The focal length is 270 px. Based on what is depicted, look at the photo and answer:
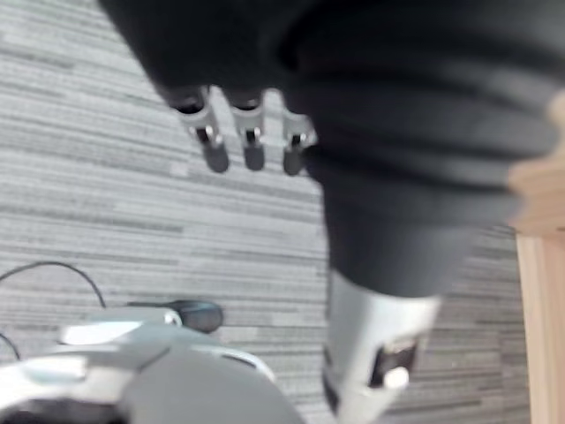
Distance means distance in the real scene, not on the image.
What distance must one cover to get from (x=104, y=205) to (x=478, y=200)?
652mm

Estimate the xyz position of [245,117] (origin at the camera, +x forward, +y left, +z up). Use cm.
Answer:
(13.1, 2.1, 4.9)

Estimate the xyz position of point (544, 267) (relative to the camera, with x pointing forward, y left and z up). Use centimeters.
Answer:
(85.2, -81.8, -16.0)

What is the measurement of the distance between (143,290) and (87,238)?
149 mm

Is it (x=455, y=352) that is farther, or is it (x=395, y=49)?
(x=455, y=352)

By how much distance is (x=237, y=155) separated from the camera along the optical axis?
65.5cm

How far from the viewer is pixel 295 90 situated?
0.06m

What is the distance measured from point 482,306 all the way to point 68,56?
126.3 cm

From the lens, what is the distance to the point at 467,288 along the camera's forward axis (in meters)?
0.82

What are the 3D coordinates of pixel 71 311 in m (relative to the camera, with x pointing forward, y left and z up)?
(0.514, 0.421, -0.181)

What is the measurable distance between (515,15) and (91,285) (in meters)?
0.67

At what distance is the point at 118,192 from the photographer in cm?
56.4

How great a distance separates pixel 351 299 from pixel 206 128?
11.0 cm

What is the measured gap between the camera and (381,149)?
5.3 centimetres

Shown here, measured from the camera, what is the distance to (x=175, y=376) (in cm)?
10.0

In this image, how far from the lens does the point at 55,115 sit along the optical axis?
1.799 ft

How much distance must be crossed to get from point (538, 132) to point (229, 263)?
60.4 centimetres

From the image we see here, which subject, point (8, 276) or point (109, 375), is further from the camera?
point (8, 276)

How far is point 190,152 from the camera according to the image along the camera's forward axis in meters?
0.62

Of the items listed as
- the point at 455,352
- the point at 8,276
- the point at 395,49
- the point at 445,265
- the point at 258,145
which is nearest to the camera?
the point at 395,49

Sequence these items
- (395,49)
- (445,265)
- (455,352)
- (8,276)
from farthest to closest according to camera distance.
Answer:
(455,352)
(8,276)
(445,265)
(395,49)

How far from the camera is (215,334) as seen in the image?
0.59m

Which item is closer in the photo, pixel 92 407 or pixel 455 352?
pixel 92 407
